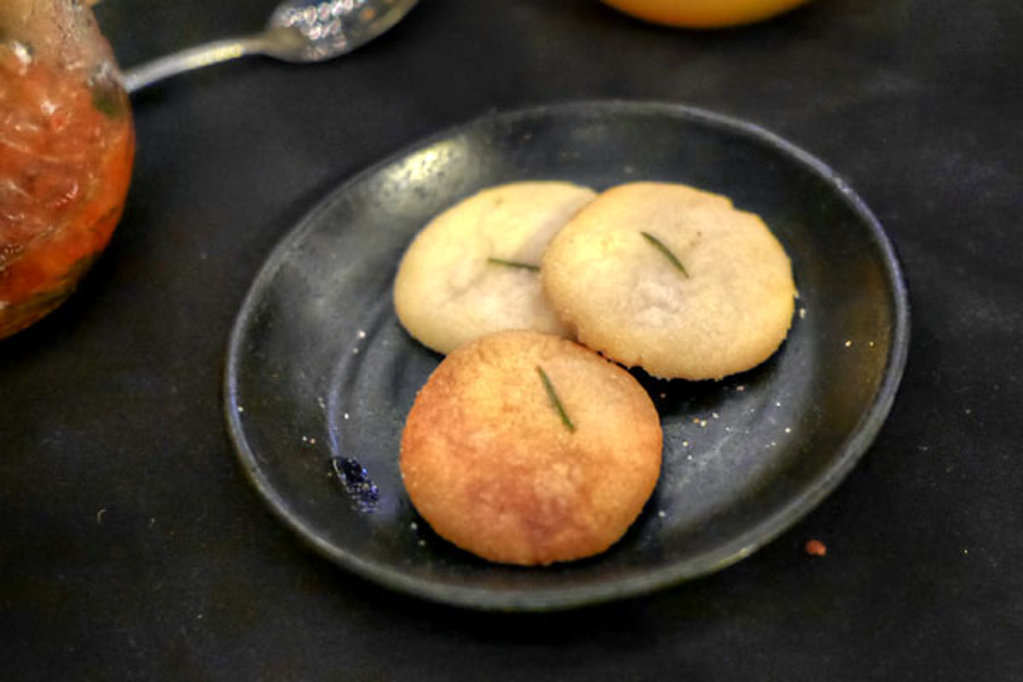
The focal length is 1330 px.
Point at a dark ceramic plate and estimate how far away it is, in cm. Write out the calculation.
Position in the image: (711, 430)
Endpoints: (225, 394), (906, 317)
Apparent size = √((906 - 225)² + (394 - 317)²) = 685 px
Physical size ≈ 16.3 cm
Depth = focal length · physical size / apparent size = 1330 · 16.3 / 685 = 31.6 cm
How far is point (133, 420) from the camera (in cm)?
33.4
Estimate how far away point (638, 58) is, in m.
0.413
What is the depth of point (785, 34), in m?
0.410
